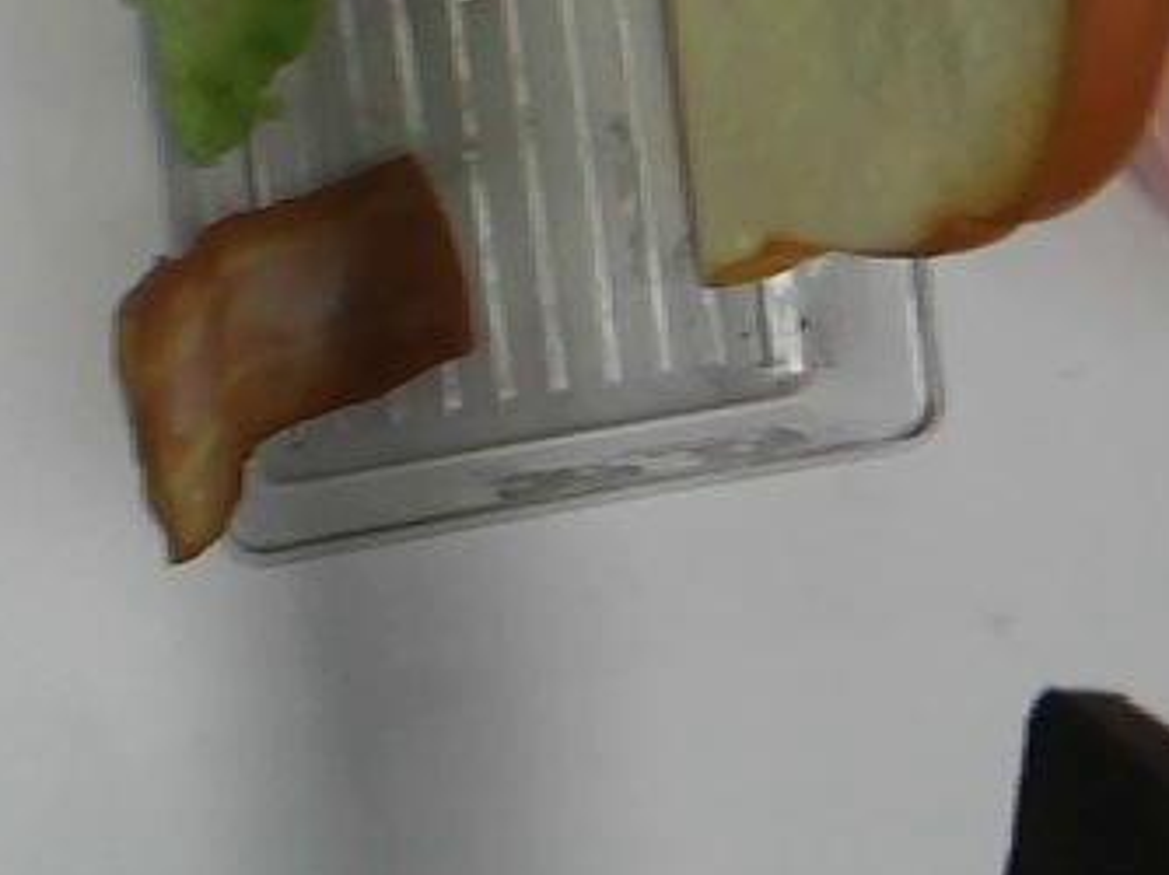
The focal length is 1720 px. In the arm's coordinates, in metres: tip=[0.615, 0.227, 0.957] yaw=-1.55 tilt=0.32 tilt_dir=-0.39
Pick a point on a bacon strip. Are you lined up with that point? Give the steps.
Bacon strip: at (316, 302)
Spot straight below the gripper: (283, 442)
Error right in the image ≈ 0.006 m
Error up in the image ≈ 0.028 m
Image right, in the arm's axes = (cos(yaw), sin(yaw)) = (cos(-1.55), sin(-1.55)) = (0.021, -1.000)
Image up, in the arm's axes = (-sin(yaw), cos(yaw)) = (1.000, 0.021)
Move = error right * image right + error up * image up = 0.006 * (0.021, -1.000) + 0.028 * (1.000, 0.021) = (0.028, -0.005) m
New position = tip + move = (0.615, 0.227) + (0.028, -0.005) = (0.643, 0.222) m
Length of the move = sqrt(0.028^2 + (-0.005)^2) = 0.028 m
Lined up (within 0.02 m)? 0.028 >= 0.02, so no
